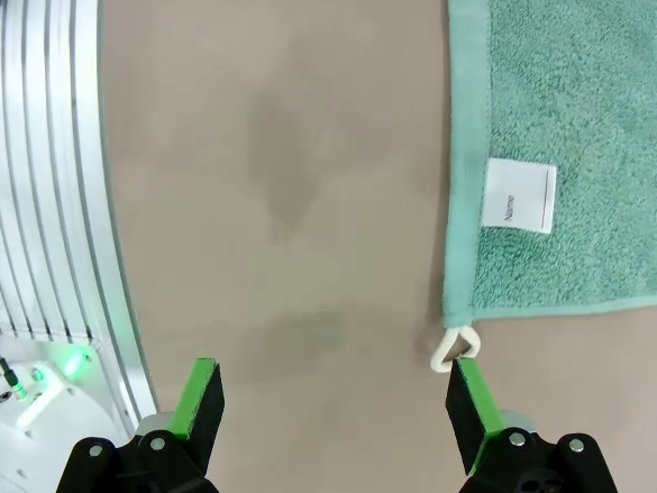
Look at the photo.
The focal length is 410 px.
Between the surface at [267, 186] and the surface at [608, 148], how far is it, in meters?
0.170 meters.
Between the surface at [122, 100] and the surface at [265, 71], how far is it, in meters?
0.068 meters.
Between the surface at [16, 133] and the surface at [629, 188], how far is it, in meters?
0.474 meters.
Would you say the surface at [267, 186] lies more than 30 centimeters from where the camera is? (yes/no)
No.
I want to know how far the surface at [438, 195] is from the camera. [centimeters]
17.8 centimeters.
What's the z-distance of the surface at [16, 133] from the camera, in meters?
0.293 meters.
